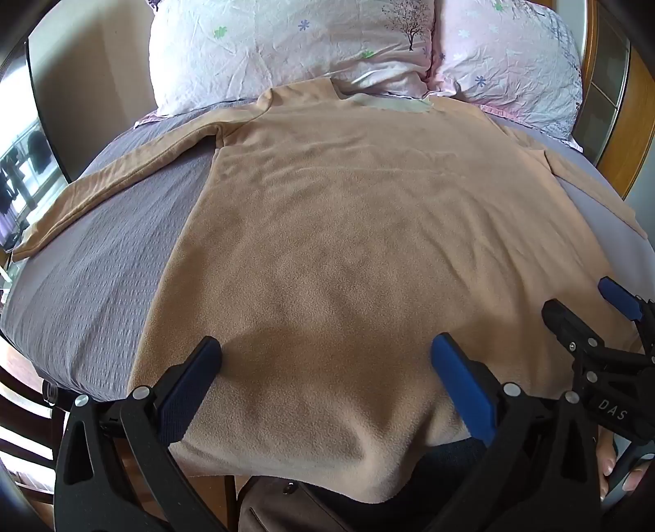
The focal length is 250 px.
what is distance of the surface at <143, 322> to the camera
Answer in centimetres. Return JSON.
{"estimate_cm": 11.7}
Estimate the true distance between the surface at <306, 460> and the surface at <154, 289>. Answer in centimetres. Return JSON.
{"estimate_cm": 12.8}
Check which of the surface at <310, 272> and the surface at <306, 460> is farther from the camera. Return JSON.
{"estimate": "surface at <310, 272>"}
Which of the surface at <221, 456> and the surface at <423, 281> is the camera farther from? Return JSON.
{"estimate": "surface at <423, 281>"}
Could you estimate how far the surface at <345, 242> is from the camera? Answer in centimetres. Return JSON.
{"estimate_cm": 14.5}
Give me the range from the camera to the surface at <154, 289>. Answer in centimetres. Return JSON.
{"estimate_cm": 13.1}
